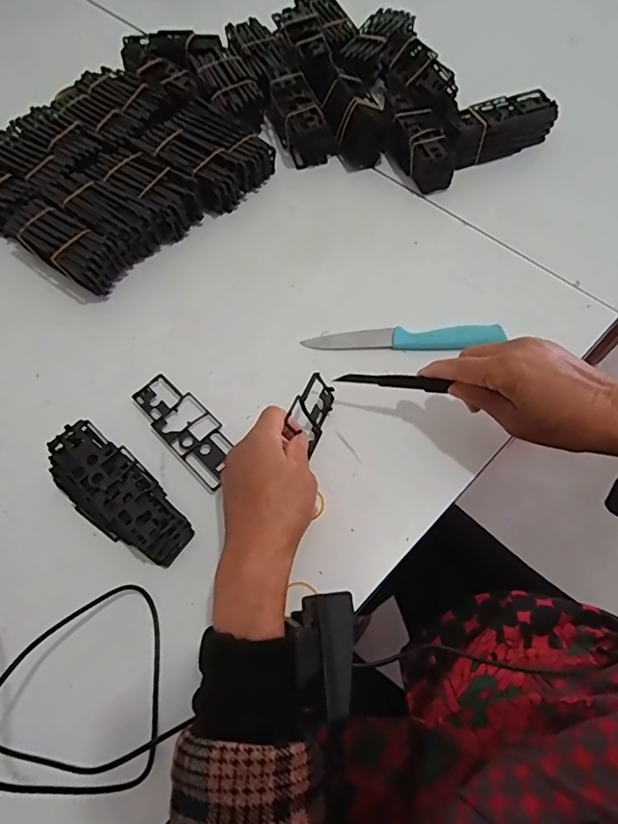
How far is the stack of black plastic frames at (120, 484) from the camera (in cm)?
39.5
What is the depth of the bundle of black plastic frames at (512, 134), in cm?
56.9
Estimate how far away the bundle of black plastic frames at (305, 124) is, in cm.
59.0
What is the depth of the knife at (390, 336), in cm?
46.6
